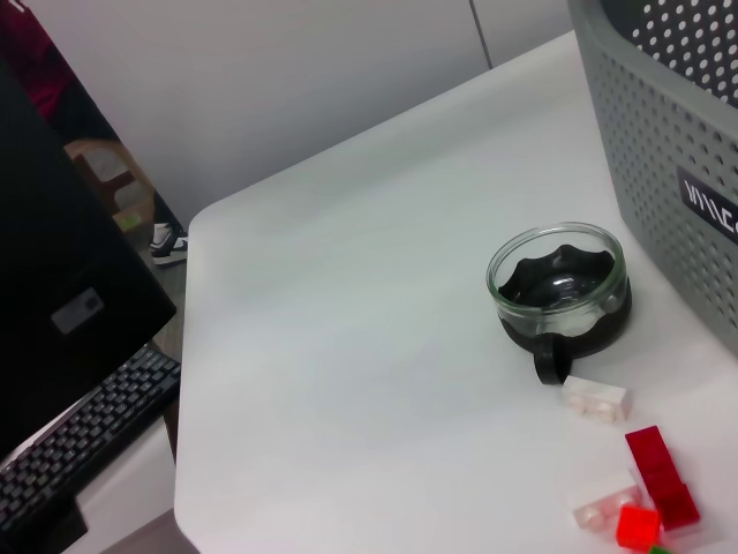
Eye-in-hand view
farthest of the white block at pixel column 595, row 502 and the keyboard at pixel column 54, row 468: keyboard
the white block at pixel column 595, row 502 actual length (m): 0.031
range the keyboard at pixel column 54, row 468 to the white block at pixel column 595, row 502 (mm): 666
